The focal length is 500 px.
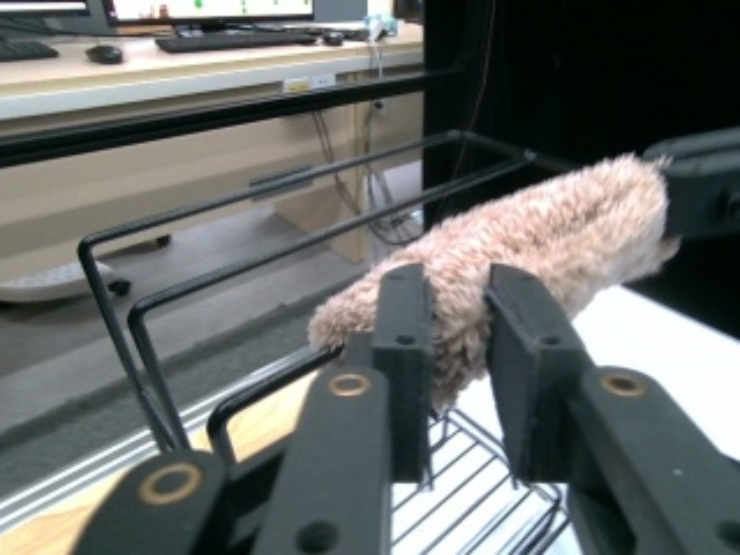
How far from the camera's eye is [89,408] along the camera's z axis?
1243 millimetres

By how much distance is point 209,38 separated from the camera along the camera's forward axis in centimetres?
137.9

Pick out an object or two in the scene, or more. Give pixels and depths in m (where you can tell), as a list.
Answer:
- cloth (516, 260)
- desk (89, 79): 1.062 m

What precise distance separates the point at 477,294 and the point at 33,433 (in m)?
1.385

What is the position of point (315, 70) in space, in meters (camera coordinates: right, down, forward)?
(-0.142, -0.553, 1.345)

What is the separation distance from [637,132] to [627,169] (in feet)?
4.046

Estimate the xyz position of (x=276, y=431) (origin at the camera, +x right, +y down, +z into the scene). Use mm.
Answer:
(-83, 138, 455)

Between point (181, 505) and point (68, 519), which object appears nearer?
point (181, 505)

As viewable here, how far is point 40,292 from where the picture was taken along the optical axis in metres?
1.498

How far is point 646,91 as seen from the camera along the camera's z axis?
44.99 inches

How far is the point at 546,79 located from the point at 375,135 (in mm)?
531

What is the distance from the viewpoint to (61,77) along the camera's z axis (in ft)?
3.407

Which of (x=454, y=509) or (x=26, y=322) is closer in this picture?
(x=454, y=509)

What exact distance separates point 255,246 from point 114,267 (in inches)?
18.44

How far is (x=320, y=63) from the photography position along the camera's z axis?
134.6 centimetres

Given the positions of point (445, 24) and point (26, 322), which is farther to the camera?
point (26, 322)

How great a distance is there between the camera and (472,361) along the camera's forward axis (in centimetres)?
9.6

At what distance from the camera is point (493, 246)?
128 mm
